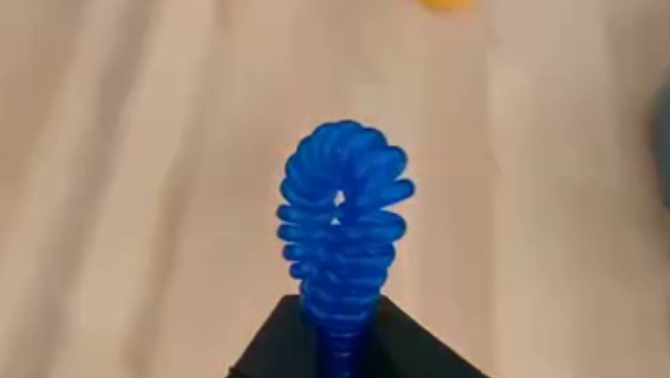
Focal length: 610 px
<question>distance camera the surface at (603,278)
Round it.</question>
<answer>38 centimetres.</answer>
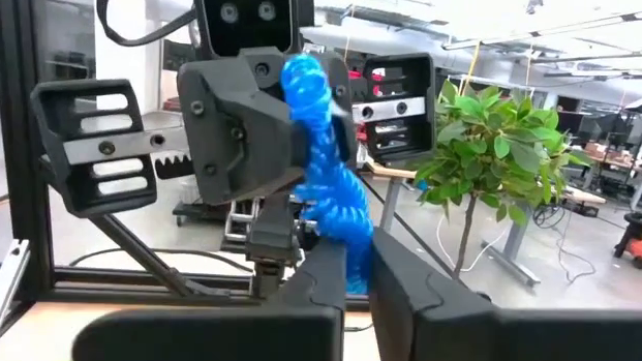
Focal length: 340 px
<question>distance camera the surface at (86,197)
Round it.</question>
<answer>15 centimetres.</answer>
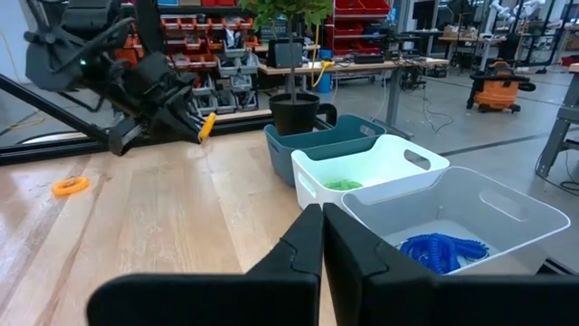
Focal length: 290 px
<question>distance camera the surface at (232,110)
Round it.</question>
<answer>228 centimetres.</answer>
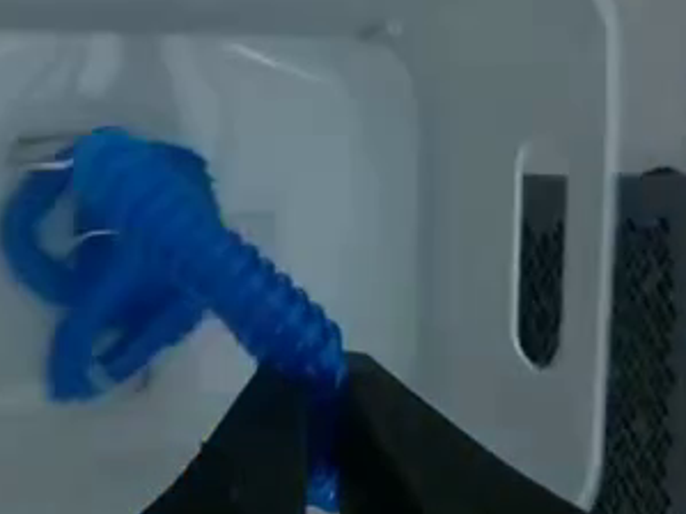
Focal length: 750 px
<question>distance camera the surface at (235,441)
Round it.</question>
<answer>8 centimetres.</answer>
